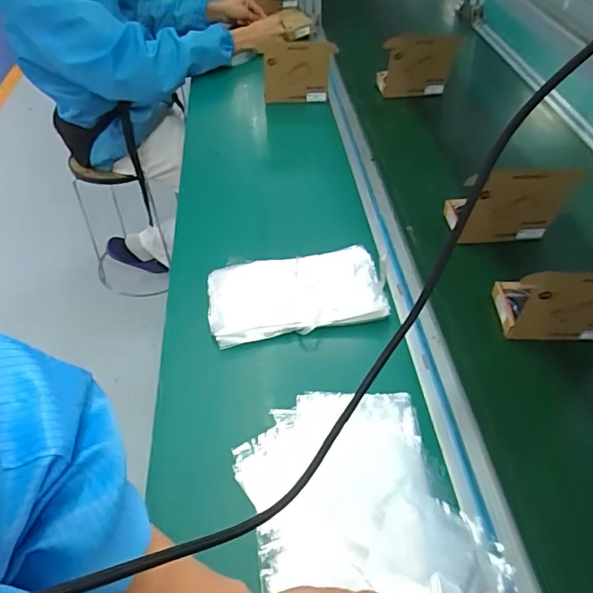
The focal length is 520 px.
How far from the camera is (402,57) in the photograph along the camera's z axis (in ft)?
3.68

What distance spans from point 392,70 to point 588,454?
85.6cm

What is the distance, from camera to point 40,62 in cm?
119.0

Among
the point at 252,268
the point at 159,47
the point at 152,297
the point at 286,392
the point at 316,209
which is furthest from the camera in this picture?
the point at 152,297

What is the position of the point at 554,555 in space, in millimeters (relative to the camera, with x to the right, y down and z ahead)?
(322, 325, 651)

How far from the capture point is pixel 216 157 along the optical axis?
3.175 ft

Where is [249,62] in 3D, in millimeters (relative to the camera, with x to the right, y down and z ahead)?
(-110, -551, 1225)

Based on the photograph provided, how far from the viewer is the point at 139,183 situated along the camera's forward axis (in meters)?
1.55

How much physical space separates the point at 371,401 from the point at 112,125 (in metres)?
1.12

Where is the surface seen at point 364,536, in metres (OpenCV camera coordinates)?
(0.062, 0.216, 0.468)

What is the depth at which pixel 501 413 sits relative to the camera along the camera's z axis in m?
0.70

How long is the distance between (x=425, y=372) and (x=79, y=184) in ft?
4.64

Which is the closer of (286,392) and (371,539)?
(371,539)

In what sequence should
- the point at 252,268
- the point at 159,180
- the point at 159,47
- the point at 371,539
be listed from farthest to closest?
the point at 159,180 → the point at 159,47 → the point at 252,268 → the point at 371,539

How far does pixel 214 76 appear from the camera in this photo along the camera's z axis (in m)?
1.19

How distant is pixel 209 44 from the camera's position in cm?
115.0

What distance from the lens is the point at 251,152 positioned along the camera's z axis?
0.99m

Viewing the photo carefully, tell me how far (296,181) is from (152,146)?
2.170ft

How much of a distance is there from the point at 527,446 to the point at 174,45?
3.390 ft

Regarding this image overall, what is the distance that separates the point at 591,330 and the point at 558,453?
0.559 ft

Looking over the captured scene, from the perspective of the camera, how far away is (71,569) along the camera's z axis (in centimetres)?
29.4

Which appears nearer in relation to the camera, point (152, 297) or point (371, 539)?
point (371, 539)

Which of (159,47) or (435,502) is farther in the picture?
(159,47)
